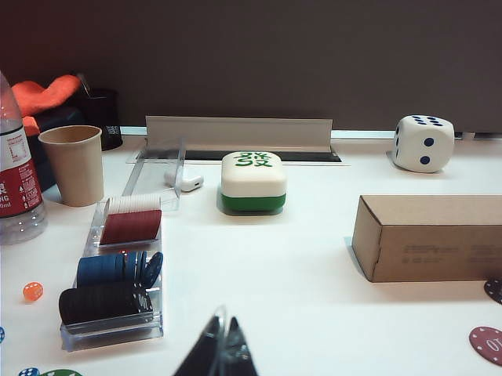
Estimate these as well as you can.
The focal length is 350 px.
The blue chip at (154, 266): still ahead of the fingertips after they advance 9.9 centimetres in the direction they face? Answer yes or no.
yes
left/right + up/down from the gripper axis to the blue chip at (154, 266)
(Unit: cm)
left 8.5 centimetres, down 13.7 centimetres
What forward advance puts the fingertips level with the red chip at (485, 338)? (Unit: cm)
13.8 centimetres
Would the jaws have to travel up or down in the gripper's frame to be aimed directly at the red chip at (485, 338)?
down
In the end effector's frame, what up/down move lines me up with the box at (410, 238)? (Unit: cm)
down 12.7 centimetres
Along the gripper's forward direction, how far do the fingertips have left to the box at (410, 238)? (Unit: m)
0.212 metres
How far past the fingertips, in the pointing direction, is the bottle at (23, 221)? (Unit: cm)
26.4 centimetres
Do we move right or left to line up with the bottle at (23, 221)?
left
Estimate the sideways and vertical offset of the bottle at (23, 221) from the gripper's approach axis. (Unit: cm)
left 25.4 centimetres, down 14.5 centimetres
